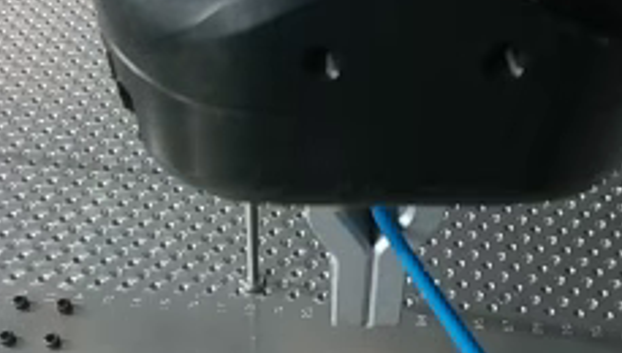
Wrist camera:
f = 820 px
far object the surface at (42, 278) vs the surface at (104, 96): surface at (104, 96)
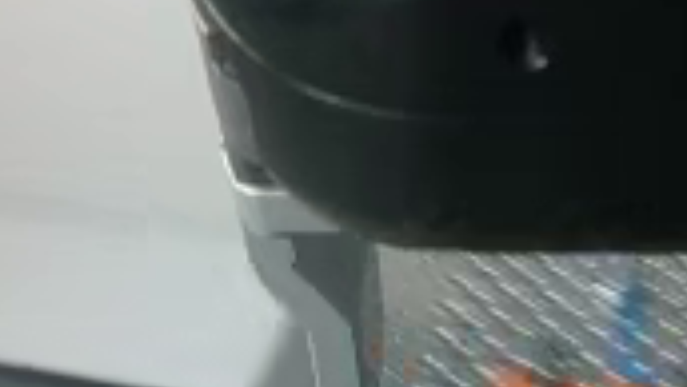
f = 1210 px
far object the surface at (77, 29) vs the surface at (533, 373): surface at (77, 29)
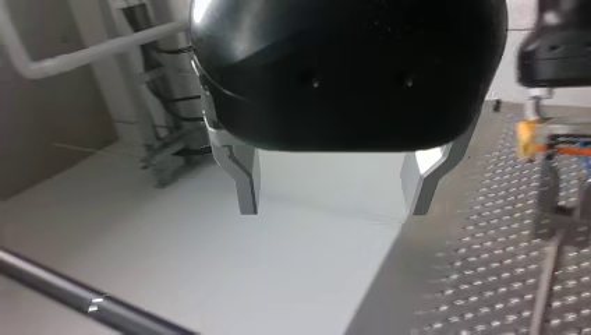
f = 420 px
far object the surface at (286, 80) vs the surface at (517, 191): surface at (517, 191)
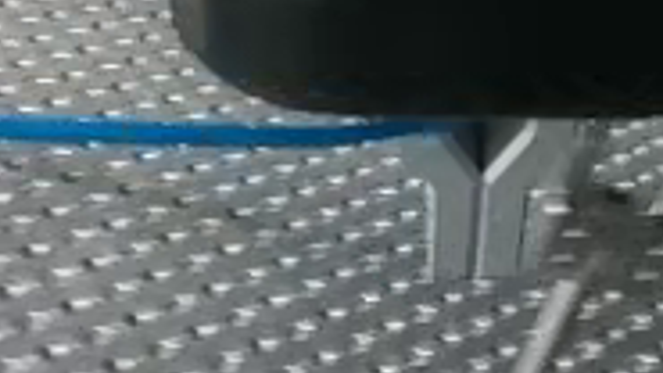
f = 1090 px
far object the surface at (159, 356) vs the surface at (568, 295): surface at (159, 356)
